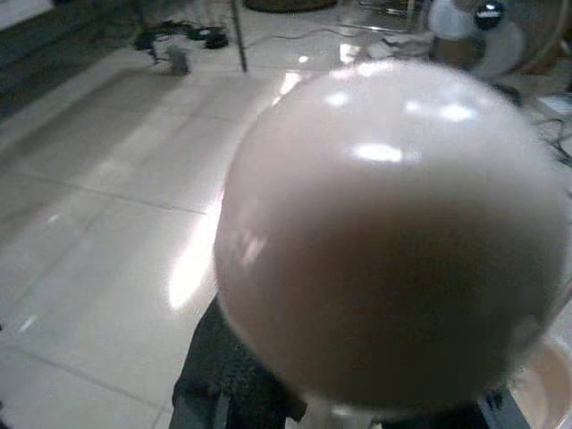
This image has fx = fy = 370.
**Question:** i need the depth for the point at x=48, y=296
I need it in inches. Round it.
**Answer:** About 36 in.

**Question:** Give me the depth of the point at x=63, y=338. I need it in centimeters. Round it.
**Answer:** About 84 cm.

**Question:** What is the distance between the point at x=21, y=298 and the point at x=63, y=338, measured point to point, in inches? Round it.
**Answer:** About 7 in.

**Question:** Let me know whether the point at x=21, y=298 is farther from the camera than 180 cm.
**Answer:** No.

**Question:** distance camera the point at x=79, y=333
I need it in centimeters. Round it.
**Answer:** About 85 cm.

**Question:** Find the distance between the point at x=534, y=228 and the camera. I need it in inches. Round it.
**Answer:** About 2 in.

